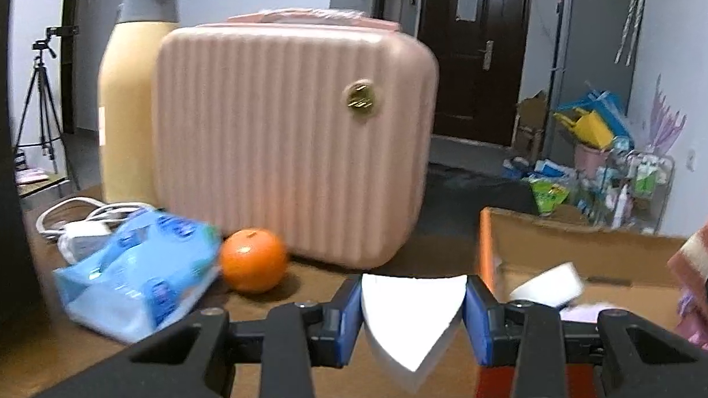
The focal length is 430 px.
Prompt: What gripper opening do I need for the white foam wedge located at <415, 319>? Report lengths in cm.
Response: 2.5 centimeters

